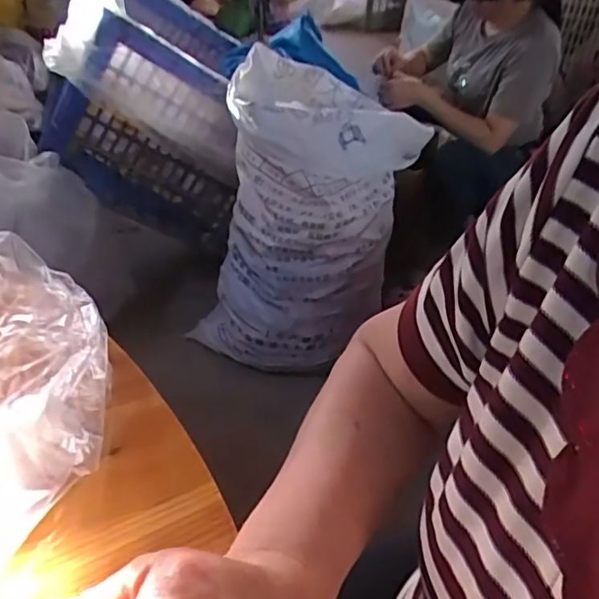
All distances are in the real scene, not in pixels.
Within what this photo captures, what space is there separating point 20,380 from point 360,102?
1.104m

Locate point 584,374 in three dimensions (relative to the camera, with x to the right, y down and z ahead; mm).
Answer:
(105, 28, 214)

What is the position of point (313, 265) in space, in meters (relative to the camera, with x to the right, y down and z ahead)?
(0.029, -0.071, 1.210)

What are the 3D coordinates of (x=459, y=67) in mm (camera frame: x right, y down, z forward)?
(437, -631, 1589)

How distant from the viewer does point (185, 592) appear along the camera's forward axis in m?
0.170

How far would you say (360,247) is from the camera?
121.7cm

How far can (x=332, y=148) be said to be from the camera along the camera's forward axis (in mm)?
1129

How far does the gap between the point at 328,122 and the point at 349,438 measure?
903 mm

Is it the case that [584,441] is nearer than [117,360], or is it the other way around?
[584,441]

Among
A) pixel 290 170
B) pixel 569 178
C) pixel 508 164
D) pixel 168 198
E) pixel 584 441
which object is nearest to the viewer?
pixel 584 441

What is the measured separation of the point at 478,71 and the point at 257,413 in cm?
104.7

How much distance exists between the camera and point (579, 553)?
192mm

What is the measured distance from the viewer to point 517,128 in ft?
5.136

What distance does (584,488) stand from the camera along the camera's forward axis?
7.86 inches

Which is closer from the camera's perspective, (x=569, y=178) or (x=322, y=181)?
(x=569, y=178)

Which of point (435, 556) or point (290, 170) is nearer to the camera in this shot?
point (435, 556)

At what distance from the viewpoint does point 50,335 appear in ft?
1.199

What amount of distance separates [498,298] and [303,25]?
125.4cm

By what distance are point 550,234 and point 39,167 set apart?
1312 millimetres

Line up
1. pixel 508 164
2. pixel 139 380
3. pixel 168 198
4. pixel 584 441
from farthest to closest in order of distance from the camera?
pixel 508 164 → pixel 168 198 → pixel 139 380 → pixel 584 441

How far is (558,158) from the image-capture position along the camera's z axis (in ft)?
0.816

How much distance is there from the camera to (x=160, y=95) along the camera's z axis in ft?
4.279

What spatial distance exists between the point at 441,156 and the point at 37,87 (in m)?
1.302
